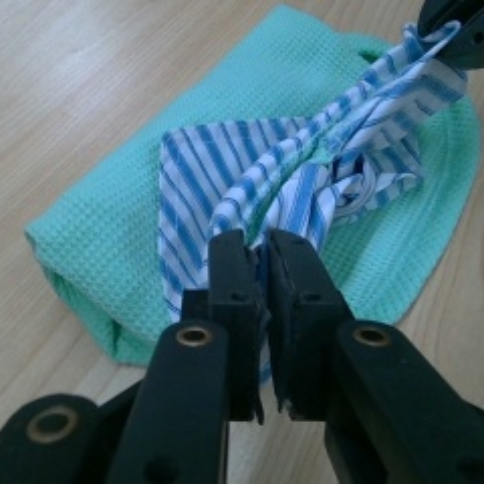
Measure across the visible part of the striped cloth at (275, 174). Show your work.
Actual size ~ 11.3 cm
Endpoints: (158, 232), (464, 81)
Apparent size = sqrt((464 - 158)**2 + (232 - 81)**2) = 341 px
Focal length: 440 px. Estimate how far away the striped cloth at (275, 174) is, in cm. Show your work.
Distance from the camera = focal length * actual size / apparent size = 440 * 11.3 / 341 = 14.6 cm
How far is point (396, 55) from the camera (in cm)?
14.1
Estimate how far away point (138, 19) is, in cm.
24.4
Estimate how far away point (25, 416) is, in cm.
5.7
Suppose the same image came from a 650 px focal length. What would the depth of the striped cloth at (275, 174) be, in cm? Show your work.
Distance from the camera = focal length * actual size / apparent size = 650 * 11.3 / 341 = 21.5 cm
